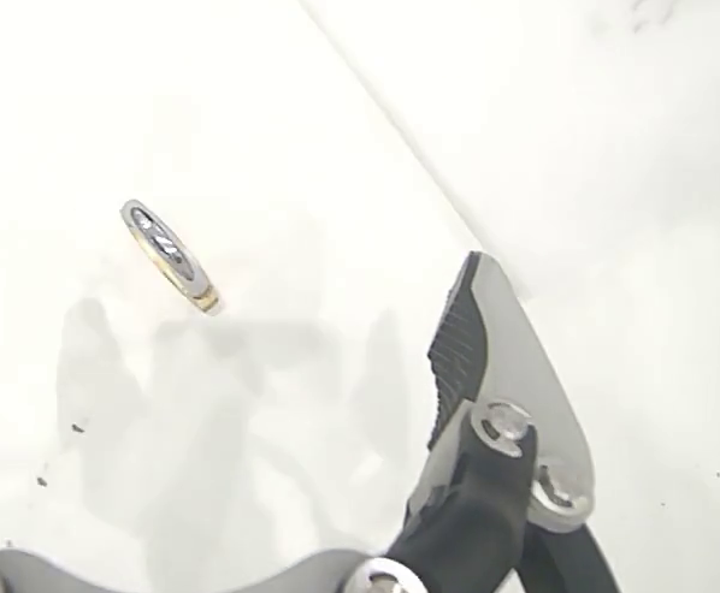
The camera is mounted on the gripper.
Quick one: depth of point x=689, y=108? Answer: 26.6 cm.
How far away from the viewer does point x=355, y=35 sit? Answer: 23.7 cm.
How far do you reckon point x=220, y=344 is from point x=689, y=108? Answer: 21.2 cm.
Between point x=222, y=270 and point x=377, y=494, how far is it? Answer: 10.1 cm.
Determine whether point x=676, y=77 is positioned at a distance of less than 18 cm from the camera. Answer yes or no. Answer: No.
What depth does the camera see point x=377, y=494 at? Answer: 23.0 cm.
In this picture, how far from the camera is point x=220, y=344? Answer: 21.9 cm.
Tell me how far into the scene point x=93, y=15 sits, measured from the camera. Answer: 21.3 cm.
